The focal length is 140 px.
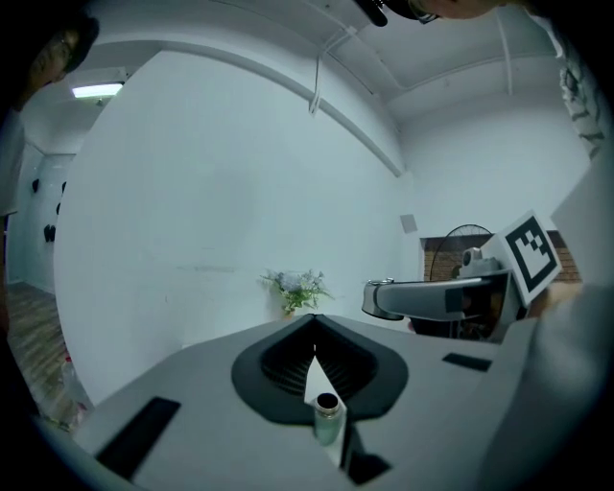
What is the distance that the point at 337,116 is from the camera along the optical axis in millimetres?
837

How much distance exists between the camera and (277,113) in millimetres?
590

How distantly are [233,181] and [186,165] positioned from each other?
0.18 metres

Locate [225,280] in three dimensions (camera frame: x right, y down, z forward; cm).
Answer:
(-29.3, 12.8, 46.5)

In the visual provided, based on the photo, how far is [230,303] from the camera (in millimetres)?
469

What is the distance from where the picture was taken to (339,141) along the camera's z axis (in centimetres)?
85.8

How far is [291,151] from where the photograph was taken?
0.64 m

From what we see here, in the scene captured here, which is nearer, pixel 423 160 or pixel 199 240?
pixel 199 240

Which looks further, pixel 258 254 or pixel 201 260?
pixel 258 254

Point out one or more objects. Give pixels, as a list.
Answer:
- bottle (328, 419)

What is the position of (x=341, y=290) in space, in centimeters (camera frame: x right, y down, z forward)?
(18.6, 26.2, 80.1)

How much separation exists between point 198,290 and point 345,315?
2.578ft

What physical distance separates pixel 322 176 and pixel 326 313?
2.435 feet

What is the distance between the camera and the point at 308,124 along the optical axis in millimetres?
705

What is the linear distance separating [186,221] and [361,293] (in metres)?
1.01

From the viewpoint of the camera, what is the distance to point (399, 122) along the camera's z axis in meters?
1.52

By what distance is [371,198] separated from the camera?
1048 millimetres

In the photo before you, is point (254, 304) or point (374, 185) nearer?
point (254, 304)
